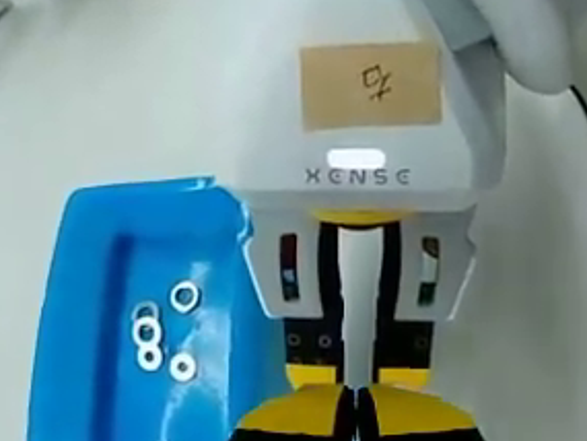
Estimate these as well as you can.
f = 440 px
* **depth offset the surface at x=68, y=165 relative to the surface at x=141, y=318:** 3.0 in
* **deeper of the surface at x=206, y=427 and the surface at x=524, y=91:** The surface at x=524, y=91
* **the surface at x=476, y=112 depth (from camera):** 3.1 in
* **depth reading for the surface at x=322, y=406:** 3.9 in
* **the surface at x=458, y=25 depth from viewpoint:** 2.9 in
